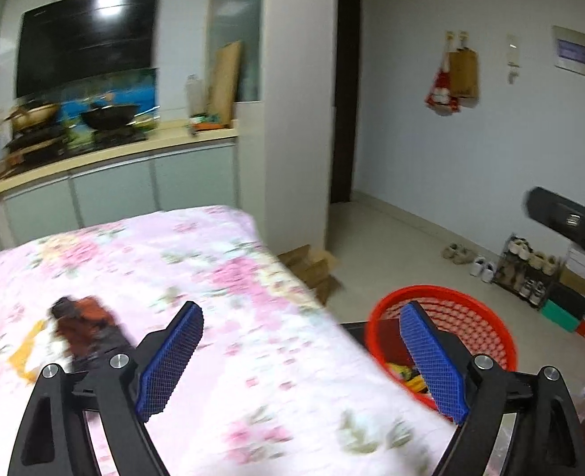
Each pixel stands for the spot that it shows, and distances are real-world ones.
| Euclidean the point at x=412, y=207–the point at x=265, y=78 | 167.0 centimeters |
| the point at x=265, y=78 observed depth | 83.7 centimeters |
| z offset the point at x=484, y=176 from the point at x=266, y=450 | 131.4 centimeters |
